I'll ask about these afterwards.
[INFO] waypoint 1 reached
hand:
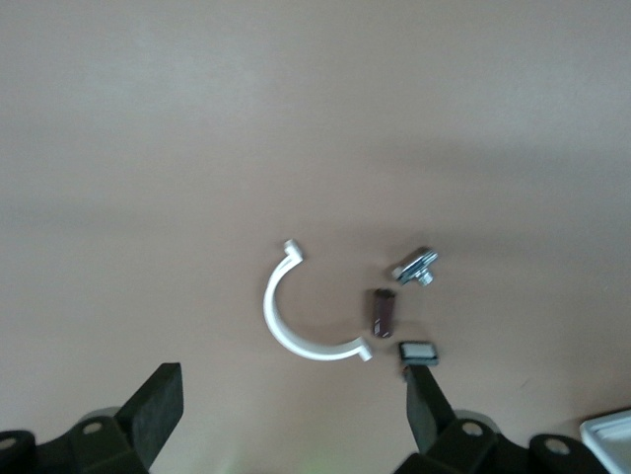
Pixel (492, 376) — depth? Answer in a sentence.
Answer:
It's roughly 563 millimeters from the lens.
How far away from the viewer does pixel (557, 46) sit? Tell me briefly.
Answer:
Depth: 423 millimeters.
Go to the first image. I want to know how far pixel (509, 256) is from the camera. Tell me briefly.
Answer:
Roughly 504 millimeters from the viewpoint.
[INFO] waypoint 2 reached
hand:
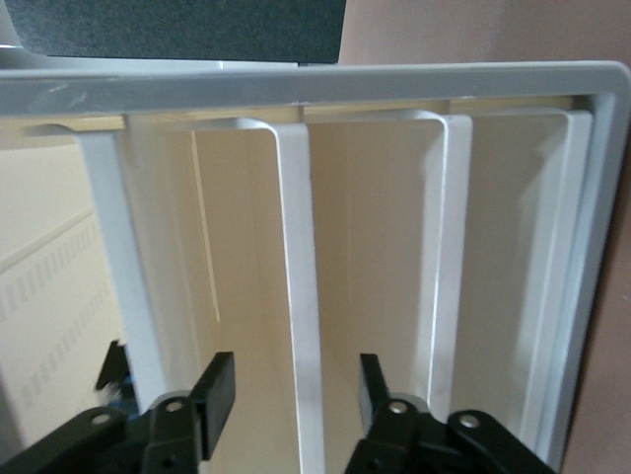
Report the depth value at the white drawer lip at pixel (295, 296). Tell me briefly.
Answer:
Close to 150 millimeters.
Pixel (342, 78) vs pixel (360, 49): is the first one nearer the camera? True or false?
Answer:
true
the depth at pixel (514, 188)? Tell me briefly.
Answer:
About 206 millimeters from the camera.
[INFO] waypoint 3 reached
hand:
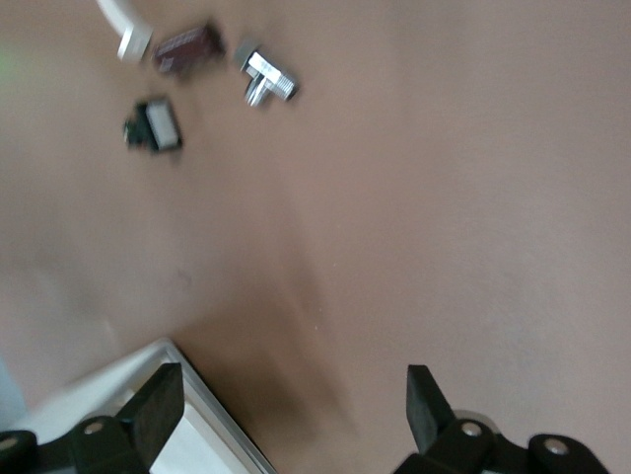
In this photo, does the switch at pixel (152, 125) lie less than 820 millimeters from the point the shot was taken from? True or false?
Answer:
true
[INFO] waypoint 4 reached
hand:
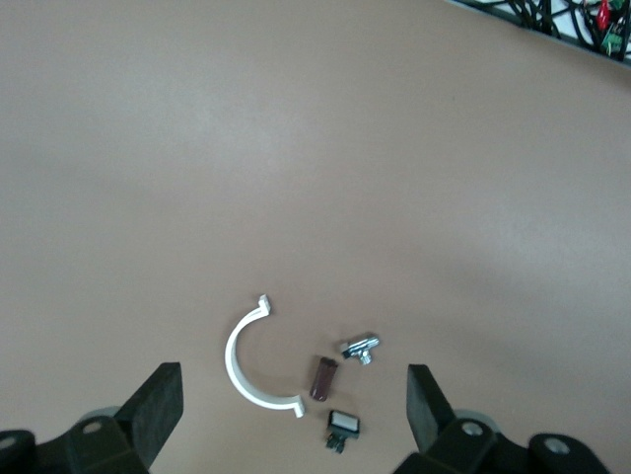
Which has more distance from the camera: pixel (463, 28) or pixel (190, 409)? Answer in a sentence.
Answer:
Pixel (190, 409) is deeper.
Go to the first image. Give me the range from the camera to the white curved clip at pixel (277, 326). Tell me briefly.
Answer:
521 millimeters or so.
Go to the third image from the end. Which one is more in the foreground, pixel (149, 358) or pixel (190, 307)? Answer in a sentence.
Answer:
Pixel (149, 358) is the nearer one.
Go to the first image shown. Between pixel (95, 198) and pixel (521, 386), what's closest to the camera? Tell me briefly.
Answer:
pixel (95, 198)
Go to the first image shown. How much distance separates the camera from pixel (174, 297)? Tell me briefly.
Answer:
Looks like 531 millimeters.
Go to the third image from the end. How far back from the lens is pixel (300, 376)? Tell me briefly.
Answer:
About 161 millimeters.
